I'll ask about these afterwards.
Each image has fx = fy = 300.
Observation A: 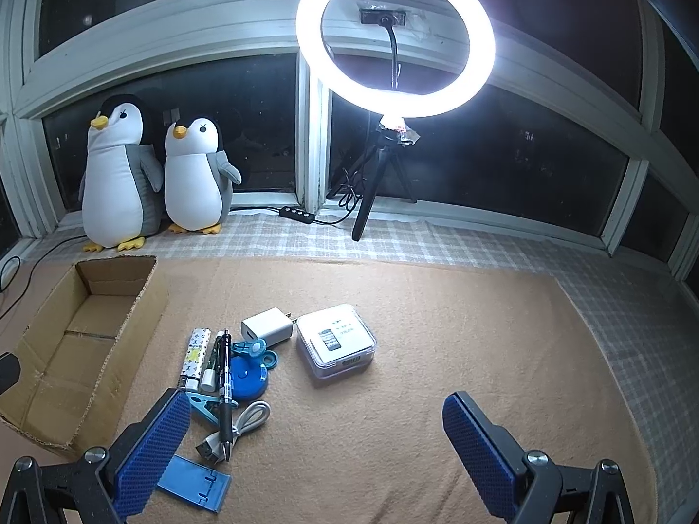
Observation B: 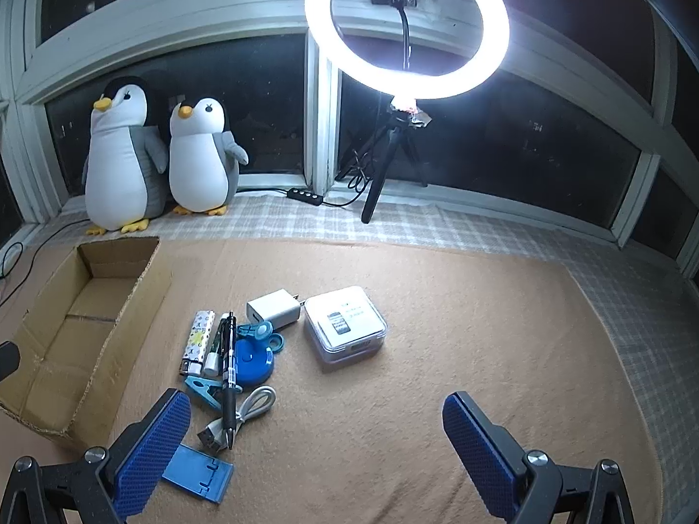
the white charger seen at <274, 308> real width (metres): 0.039
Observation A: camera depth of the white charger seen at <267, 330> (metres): 0.311
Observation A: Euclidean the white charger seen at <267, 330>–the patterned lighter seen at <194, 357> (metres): 0.086
